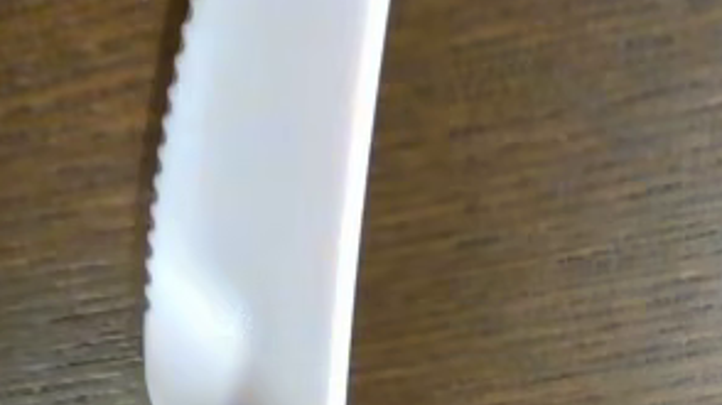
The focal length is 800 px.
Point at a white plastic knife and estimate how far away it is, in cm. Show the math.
Position in the image: (268, 126)
Edge pixels: (151, 252), (354, 272)
Span in pixels = sqrt((354 - 151)^2 + (272 - 252)^2) = 204 px
Actual span: about 2.1 cm
Depth = focal length * actual span / span in pixels = 800 * 2.1 / 204 = 8.2 cm
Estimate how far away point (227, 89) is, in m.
0.07
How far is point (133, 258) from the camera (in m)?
0.08
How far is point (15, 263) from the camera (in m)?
0.09
